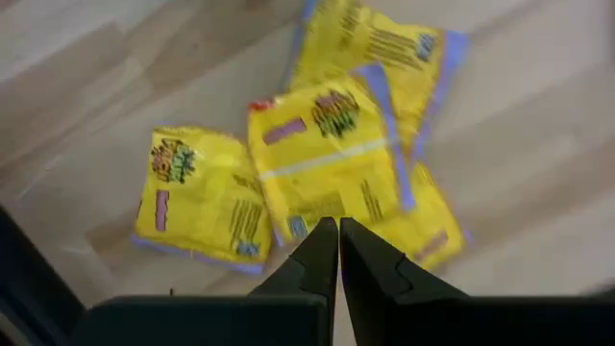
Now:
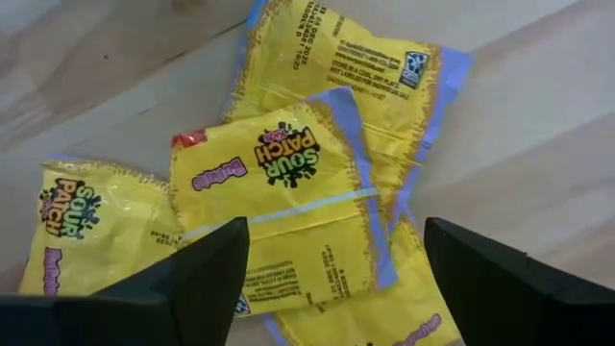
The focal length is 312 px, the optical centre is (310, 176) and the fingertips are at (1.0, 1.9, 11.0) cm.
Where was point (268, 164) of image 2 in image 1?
[321, 121]
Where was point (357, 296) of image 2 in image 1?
[388, 217]
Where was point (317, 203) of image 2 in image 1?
[357, 149]
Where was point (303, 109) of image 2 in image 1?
[346, 80]
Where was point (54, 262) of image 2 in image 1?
[163, 201]
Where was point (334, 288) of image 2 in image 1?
[371, 211]
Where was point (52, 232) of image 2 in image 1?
[162, 178]
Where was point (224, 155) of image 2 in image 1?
[288, 116]
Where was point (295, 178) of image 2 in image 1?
[341, 131]
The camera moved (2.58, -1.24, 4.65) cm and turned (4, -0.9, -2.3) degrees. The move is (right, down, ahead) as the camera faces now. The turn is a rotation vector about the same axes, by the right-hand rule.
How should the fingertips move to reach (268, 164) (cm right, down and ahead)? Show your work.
Match in image 1: (321, 121)
Lens distortion: small
Without the rotation = (321, 121) rotated by (-4, 0.9, 2.3) degrees = (328, 144)
Shift in x = 328 - 268 = 60 px
Pixels from centre = 328 - 310 = 18 px
Depth = (focal length × move right - pixels from centre × move ahead) / shift = (312 × 2.58 - 18 × 4.65) / 60 = (804.96 - 83.7) / 60 = 721.26 / 60 = 12.0 cm
Right of the camera = (x - centre x) × depth / focal length = (268 - 310) × 12.0 / 312 = -1.6 cm
Down from the camera = (y - centre y) × depth / focal length = (164 - 176) × 12.0 / 312 = -0.5 cm
From the fingertips = (right, down, depth) - fingertips = (-1.6, -0.5, 12.0) - (1.0, 1.9, 11.0) = (-2.6, -2.4, 1.0) cm
Would the fingertips close on that exact spot? no
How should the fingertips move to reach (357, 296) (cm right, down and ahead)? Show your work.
Match in image 1: (388, 217)
Lens distortion: small
Without the rotation = (388, 217) rotated by (-4, 0.9, 2.3) degrees = (392, 243)
Shift in y = 243 - 296 = -53 px
Pixels from centre = 243 - 176 = 67 px
Depth = (focal length × move down - pixels from centre × move ahead) / shift = (312 × (-1.24) - 67 × 4.65) / (-53) = (-386.88 - 311.55) / (-53) = -698.43 / (-53) = 13.2 cm
Right of the camera = (x - centre x) × depth / focal length = (357 - 310) × 13.2 / 312 = 2.0 cm
Down from the camera = (y - centre y) × depth / focal length = (296 - 176) × 13.2 / 312 = 5.1 cm
From the fingertips = (right, down, depth) - fingertips = (2.0, 5.1, 13.2) - (1.0, 1.9, 11.0) = (1.0, 3.2, 2.2) cm
Would the fingertips close on that exact spot? no
